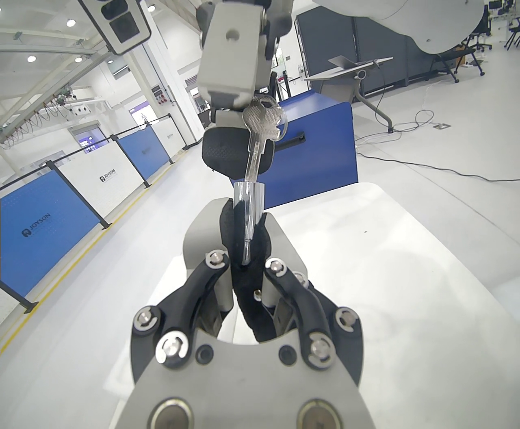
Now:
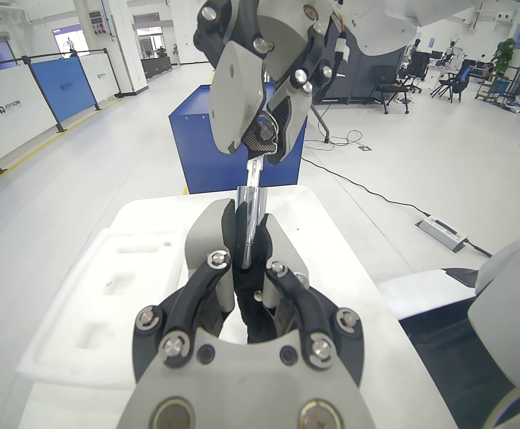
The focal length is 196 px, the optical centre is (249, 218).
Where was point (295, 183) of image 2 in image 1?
[355, 181]
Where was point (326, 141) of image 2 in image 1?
[391, 131]
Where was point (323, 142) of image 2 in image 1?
[387, 133]
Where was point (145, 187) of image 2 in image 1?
hidden
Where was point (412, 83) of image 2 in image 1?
[477, 41]
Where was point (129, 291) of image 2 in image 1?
hidden
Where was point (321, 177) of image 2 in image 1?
[393, 171]
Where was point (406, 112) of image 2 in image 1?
[481, 74]
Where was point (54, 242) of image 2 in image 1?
[149, 275]
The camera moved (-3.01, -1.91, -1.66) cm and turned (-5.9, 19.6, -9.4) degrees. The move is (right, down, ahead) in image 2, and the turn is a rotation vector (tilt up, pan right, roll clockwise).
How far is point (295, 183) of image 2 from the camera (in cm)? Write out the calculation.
Match in image 1: (355, 181)
Lens distortion: small
Without the rotation = (355, 181) rotated by (5.9, -19.6, 9.4) degrees = (286, 176)
Shift in x = 286 - 295 = -9 px, too small to triangulate
Depth ≈ 71.5 cm
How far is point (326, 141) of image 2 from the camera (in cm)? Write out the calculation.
Match in image 1: (391, 131)
Lens distortion: too large to triangulate
Depth ≈ 250.2 cm
